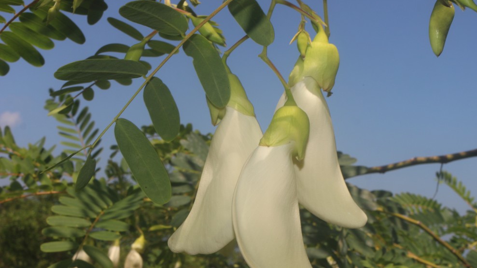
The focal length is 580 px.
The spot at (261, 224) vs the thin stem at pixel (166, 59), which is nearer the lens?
The spot at (261, 224)
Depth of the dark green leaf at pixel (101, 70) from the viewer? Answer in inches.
~10.0 inches
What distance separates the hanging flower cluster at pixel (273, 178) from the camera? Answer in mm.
~220 millimetres
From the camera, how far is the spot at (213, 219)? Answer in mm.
~234 millimetres
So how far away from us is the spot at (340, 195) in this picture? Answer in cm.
~24.2 centimetres
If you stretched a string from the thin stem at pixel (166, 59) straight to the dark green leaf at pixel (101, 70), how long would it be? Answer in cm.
~3.3 centimetres
